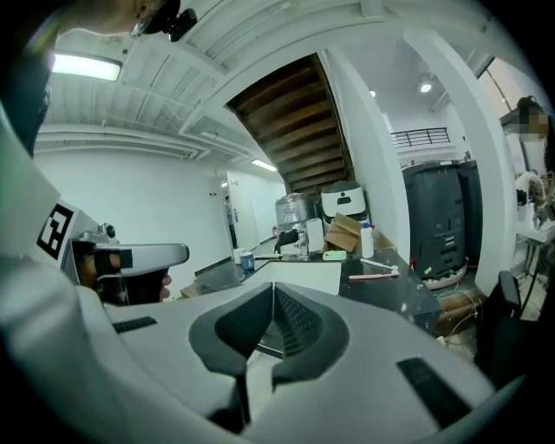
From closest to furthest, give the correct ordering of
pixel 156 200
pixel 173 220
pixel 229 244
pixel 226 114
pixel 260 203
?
1. pixel 226 114
2. pixel 156 200
3. pixel 173 220
4. pixel 229 244
5. pixel 260 203

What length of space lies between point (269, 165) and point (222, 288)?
3.546 metres

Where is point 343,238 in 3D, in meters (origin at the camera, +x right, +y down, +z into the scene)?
(0.674, 0.195, 1.195)

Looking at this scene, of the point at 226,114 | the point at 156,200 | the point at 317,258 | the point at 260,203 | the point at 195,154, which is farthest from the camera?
the point at 260,203

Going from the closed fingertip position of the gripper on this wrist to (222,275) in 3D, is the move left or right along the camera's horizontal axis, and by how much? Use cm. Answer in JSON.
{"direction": "left", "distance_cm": 28.9}

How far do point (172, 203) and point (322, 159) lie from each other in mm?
2699

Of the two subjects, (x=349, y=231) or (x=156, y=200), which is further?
(x=156, y=200)

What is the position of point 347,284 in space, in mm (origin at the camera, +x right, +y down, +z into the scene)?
(252, 230, 397)

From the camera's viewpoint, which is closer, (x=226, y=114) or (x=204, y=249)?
(x=226, y=114)

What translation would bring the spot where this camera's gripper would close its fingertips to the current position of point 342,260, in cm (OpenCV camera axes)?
(34.9, 15.7, 49.7)

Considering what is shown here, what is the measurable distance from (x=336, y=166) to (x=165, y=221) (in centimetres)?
312.7

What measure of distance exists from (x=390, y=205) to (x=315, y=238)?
2.618ft

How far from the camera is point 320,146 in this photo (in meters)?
1.888

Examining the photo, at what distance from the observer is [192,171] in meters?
2.278

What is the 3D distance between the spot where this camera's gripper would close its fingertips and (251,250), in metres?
3.475

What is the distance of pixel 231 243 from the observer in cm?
287.5

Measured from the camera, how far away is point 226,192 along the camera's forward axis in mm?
2981

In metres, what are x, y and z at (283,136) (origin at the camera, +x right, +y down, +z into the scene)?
(0.128, -1.333, 1.912)

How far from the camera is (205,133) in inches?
66.83

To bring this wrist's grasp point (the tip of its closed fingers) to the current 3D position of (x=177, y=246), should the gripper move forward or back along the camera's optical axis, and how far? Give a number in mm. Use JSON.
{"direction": "forward", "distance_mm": 19}

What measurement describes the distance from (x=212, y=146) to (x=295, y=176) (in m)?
1.757

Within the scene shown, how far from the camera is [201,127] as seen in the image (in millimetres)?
1812

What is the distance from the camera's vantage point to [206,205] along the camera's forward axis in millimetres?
2489

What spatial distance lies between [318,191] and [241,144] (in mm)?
1860

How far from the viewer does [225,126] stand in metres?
1.963

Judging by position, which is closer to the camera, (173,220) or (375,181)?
(375,181)

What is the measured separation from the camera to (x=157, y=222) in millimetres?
1645
